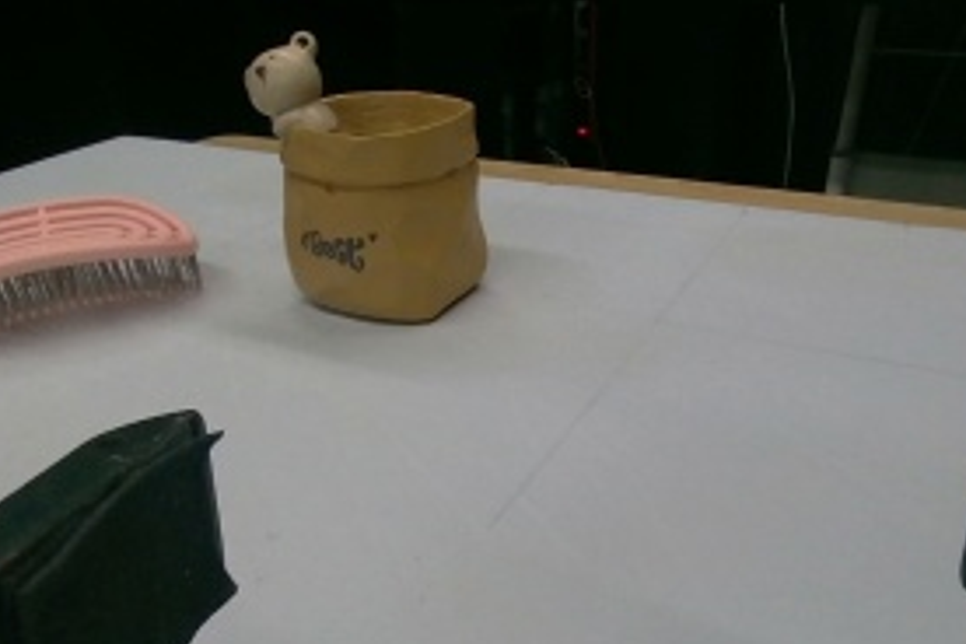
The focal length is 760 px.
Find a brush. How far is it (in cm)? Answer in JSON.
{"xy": [33, 260], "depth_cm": 31.3}
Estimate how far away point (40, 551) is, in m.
0.062
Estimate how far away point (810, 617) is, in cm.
17.8
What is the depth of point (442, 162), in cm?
28.5
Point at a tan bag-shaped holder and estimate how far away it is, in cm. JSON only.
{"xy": [383, 208], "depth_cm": 28.4}
